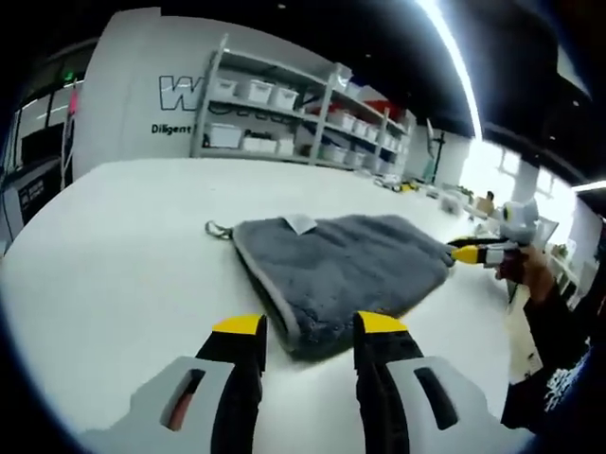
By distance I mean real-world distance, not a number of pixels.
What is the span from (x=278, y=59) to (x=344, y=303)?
3.357m

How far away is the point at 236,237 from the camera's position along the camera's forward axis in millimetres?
218

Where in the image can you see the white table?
(114, 255)

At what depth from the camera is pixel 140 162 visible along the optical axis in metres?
0.617

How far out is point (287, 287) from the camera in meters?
0.155

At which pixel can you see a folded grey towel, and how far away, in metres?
(346, 259), 0.214 metres

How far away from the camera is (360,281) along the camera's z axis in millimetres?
181

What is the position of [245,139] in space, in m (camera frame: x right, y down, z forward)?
(-0.756, -1.076, 2.245)

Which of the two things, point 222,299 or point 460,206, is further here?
point 460,206

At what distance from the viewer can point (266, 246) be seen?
8.13 inches

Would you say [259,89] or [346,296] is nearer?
[346,296]

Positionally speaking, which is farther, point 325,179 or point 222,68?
point 222,68

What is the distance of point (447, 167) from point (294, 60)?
4906mm

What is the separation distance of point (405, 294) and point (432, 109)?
567.6 cm

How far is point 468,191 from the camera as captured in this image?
10.559ft

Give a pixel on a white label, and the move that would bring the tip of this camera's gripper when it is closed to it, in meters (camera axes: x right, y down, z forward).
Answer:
(301, 223), offset (-0.004, -0.054, 0.137)

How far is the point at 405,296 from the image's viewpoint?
17.3cm

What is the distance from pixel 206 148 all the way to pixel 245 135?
0.779 metres

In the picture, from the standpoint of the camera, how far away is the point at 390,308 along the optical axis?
0.159 metres

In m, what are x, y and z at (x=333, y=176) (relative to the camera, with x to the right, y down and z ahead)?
(0.148, -0.274, 1.074)
